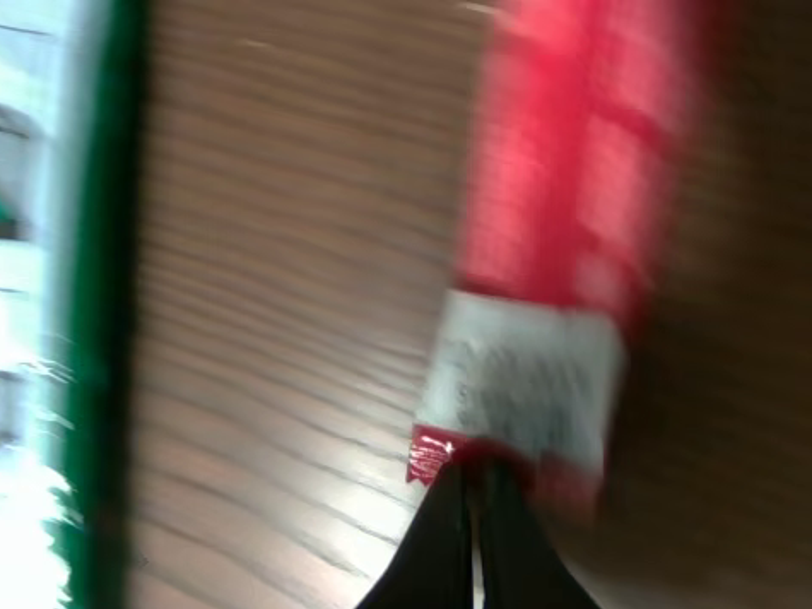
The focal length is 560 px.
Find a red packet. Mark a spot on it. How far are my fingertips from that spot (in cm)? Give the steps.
Where the fingertips would meet: pixel (460, 509), depth ~ 9.5 cm
Red packet: pixel (590, 76), depth ~ 9.1 cm
Ahead = object depth - fingertip depth = 9.1 - 9.5 = -0.4 cm
Right of the fingertips ~ 2.2 cm
Down from the fingertips ~ -7.3 cm
Straight-line distance = sqrt(ahead**2 + right**2 + down**2) = sqrt((-0.4)**2 + 2.2**2 + (-7.3)**2) = 7.6 cm
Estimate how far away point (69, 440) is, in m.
0.103
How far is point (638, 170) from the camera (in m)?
0.092
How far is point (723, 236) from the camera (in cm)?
9.2
